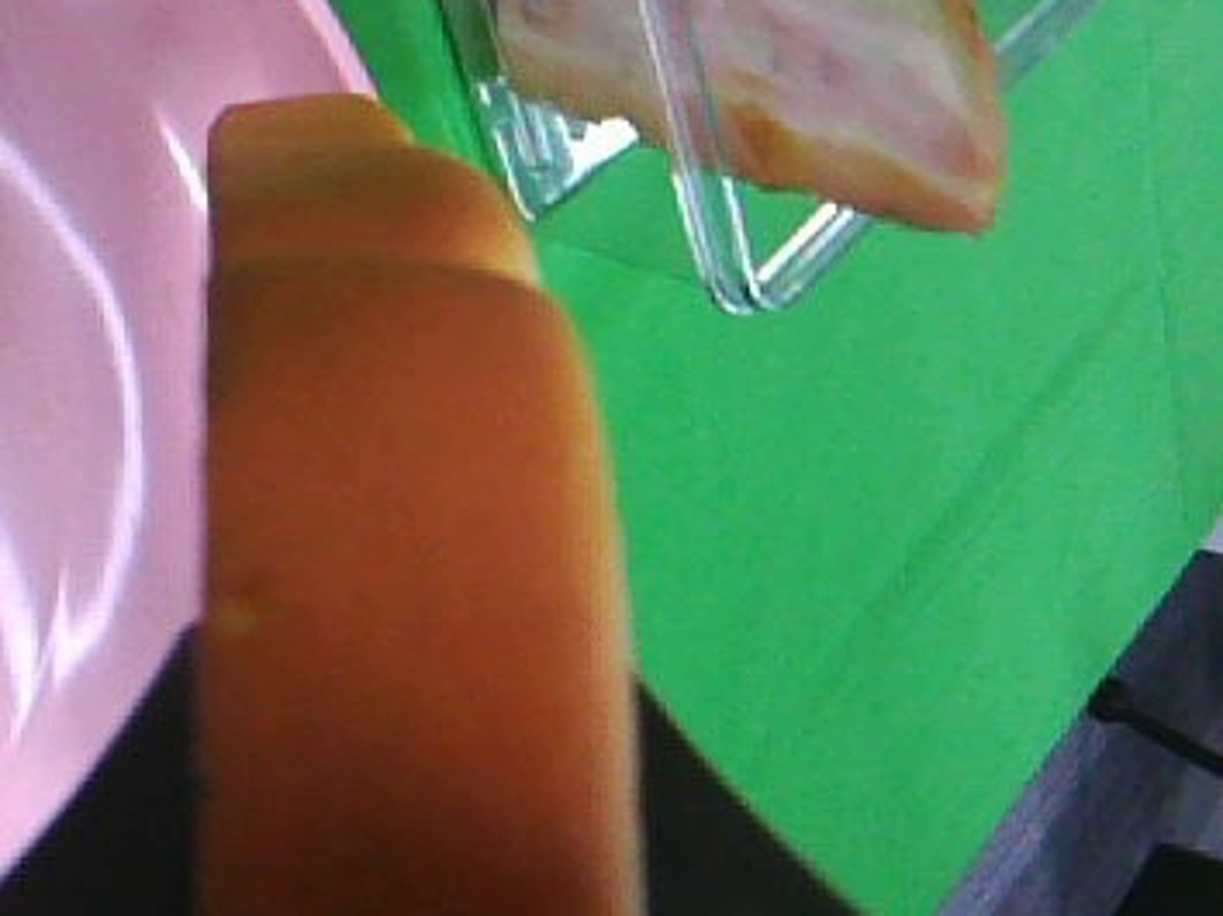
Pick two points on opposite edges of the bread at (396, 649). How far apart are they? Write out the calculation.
True span ≈ 1.8 cm
Opposite edges: (202, 649), (627, 649)
Span in the image = 627 − 202 = 425 px
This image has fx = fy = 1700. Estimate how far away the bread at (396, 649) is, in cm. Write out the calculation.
Distance from the camera = focal length × true span / span in the image = 1700 × 1.8 / 425 = 7.2 cm
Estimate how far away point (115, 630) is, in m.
0.22
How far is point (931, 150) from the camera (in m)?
0.21
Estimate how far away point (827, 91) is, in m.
0.22
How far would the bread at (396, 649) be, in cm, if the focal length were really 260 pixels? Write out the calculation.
Distance from the camera = focal length × true span / span in the image = 260 × 1.8 / 425 = 1.1 cm
